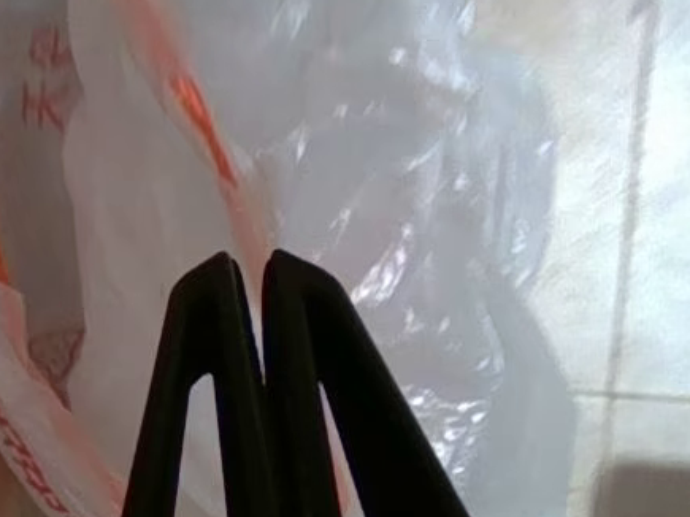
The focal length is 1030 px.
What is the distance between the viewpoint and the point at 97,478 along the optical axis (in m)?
0.410

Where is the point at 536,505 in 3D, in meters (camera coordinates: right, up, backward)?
(0.089, -0.119, -0.513)

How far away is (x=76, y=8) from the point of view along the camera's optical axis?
37.5cm

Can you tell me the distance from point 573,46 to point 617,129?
0.047m

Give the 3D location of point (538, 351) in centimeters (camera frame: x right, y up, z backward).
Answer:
(8.7, -4.4, -50.9)

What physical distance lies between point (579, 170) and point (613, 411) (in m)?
0.129

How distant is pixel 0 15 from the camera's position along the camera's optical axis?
398mm

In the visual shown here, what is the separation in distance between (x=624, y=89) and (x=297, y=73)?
180 mm

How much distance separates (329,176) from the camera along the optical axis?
479 mm

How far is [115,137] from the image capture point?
0.397 metres

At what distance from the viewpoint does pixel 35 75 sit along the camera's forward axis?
1.342 feet

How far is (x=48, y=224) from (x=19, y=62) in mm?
66

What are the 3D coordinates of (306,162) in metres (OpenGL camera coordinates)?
(-0.020, 0.043, -0.476)

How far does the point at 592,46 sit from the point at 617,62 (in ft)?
0.049

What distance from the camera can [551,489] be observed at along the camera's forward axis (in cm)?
51.9

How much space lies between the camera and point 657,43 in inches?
22.20

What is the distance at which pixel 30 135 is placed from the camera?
407mm
